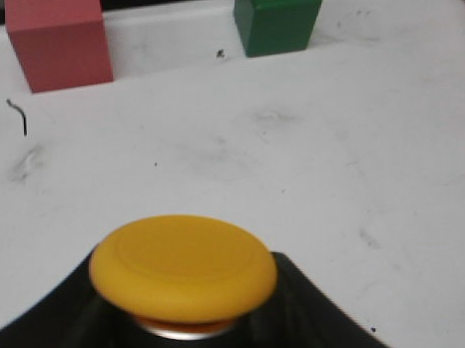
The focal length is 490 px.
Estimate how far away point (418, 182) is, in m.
0.328
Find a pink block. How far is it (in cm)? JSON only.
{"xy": [56, 30], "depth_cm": 31.1}
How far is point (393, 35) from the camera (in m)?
0.393
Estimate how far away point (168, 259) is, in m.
0.099
